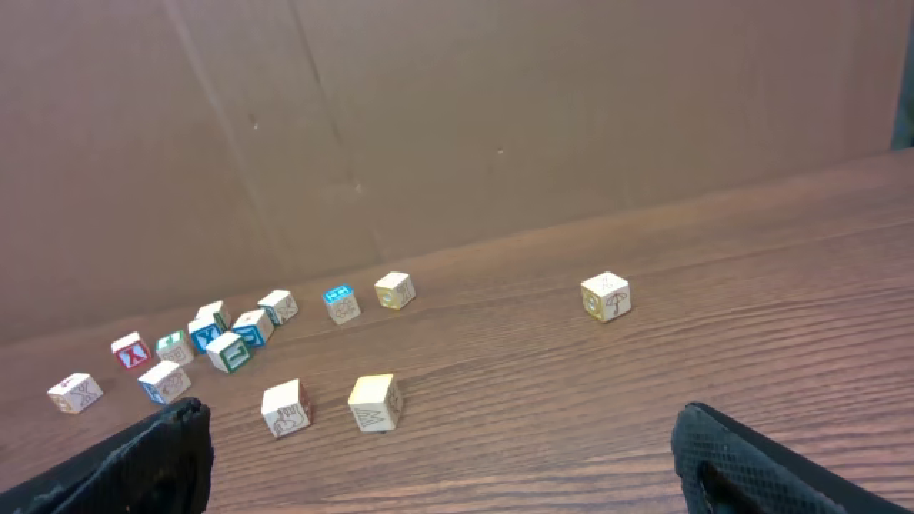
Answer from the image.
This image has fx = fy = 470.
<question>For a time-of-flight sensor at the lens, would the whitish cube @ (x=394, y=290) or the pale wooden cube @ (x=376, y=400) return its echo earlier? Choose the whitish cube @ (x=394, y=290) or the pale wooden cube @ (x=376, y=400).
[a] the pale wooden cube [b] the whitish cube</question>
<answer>a</answer>
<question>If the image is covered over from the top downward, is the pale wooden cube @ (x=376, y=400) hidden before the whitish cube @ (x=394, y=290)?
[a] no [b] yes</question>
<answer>a</answer>
